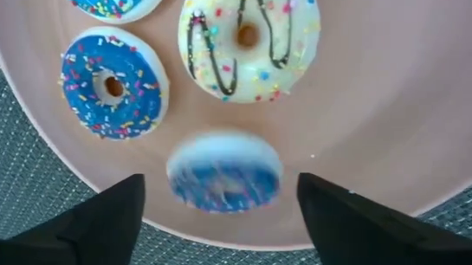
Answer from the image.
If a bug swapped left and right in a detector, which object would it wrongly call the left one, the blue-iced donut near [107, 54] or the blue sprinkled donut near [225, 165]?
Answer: the blue sprinkled donut
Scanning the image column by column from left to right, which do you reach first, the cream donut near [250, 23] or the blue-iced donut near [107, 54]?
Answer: the blue-iced donut
